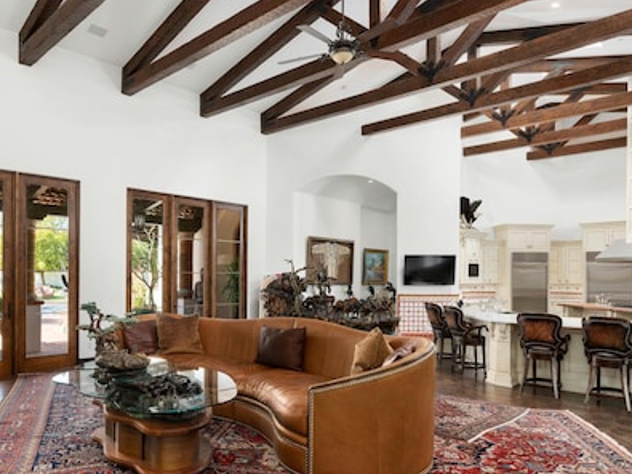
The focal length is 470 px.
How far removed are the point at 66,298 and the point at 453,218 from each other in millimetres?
7800

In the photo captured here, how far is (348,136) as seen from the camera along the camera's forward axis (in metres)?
9.78

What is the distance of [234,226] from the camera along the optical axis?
27.6ft

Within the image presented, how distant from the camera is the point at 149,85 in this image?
6.59 m

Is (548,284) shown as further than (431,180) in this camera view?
Yes

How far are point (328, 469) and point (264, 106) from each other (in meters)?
7.23

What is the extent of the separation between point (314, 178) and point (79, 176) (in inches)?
179

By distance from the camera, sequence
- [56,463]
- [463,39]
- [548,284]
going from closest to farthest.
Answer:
[56,463] < [463,39] < [548,284]

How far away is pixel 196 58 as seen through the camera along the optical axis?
5.83 m

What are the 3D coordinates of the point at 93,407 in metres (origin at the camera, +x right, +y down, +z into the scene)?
(-2.15, 1.64, 4.18)

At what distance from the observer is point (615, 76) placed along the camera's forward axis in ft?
23.0

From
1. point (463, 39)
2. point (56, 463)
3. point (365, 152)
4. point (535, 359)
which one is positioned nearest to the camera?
point (56, 463)

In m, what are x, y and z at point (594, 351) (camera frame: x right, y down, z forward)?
(2.97, 1.26, 5.33)

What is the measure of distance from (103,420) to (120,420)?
1.18 meters

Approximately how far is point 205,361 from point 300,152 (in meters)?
5.55

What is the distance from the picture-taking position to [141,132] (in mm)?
7010

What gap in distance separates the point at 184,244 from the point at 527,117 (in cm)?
731

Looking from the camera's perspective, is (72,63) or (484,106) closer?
(72,63)

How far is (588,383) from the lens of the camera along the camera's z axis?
5.66m

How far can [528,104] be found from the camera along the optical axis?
10.7 meters

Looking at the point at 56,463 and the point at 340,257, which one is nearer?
the point at 56,463

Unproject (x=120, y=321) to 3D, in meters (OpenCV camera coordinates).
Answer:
(-1.69, 0.73, 3.83)

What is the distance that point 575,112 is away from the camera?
9.48m
